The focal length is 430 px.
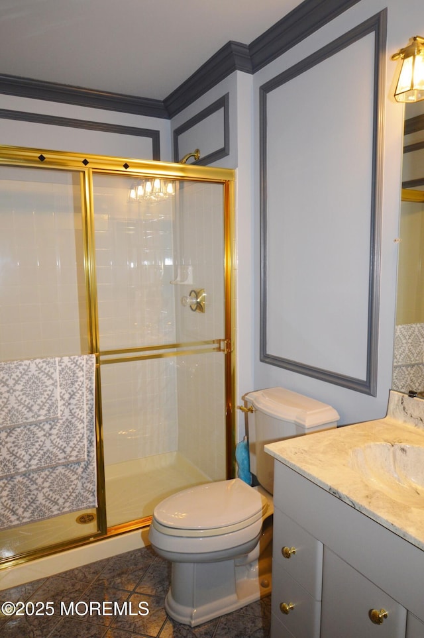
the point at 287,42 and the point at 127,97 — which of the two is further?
the point at 127,97

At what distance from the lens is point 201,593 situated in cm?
173

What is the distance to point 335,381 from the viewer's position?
1.83 metres

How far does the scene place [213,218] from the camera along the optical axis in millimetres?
2398

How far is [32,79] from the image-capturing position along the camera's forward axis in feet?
8.10

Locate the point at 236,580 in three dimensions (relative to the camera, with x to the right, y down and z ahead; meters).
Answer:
(0.11, 1.14, 1.87)

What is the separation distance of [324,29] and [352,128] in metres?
0.47

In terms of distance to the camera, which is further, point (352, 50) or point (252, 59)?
point (252, 59)

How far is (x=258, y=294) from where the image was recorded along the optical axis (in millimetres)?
2348

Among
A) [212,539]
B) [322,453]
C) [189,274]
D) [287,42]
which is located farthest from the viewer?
[189,274]

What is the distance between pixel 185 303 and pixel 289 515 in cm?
160

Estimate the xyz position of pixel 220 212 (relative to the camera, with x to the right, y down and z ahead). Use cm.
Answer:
(5, -58, 235)

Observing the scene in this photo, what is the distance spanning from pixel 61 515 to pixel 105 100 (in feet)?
7.87

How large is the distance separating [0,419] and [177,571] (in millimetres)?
959

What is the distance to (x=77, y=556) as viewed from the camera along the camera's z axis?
205 cm

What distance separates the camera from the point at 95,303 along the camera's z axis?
199 cm

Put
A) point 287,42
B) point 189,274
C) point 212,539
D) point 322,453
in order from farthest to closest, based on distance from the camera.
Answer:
point 189,274
point 287,42
point 212,539
point 322,453

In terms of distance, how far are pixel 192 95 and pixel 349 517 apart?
242cm

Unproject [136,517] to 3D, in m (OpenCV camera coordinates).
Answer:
(-0.40, 1.05, 2.27)

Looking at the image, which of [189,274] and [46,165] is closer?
[46,165]

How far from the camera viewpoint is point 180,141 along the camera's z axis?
9.35 feet

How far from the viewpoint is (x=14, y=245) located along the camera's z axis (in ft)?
7.99

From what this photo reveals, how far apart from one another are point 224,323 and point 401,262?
3.60 ft
